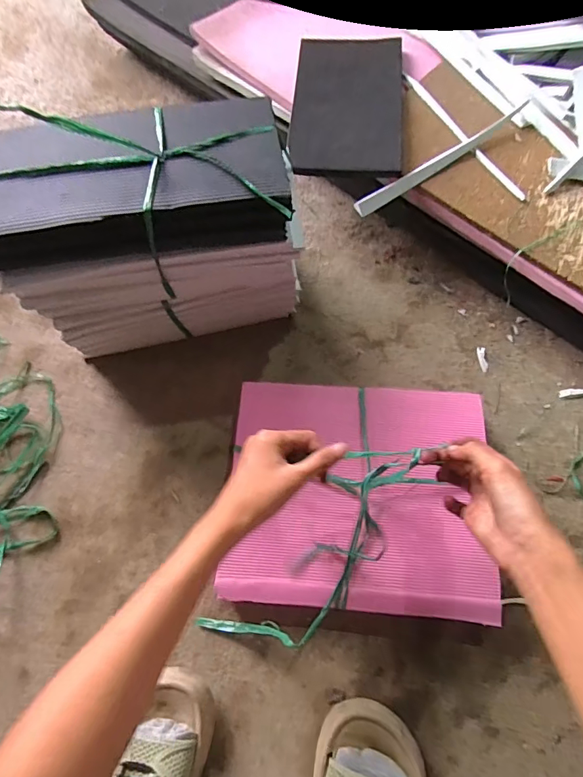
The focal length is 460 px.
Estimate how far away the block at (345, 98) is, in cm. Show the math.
Endpoints: (344, 40), (344, 176)
Physical size: about 19.2 cm
Apparent size = 176 - 40 = 136 px
Depth = focal length * physical size / apparent size = 460 * 19.2 / 136 = 64.9 cm
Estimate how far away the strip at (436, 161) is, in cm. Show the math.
Endpoints: (354, 208), (526, 106)
Physical size: about 26.4 cm
Apparent size = sqrt((526 - 354)^2 + (208 - 106)^2) = 200 px
Depth = focal length * physical size / apparent size = 460 * 26.4 / 200 = 60.7 cm
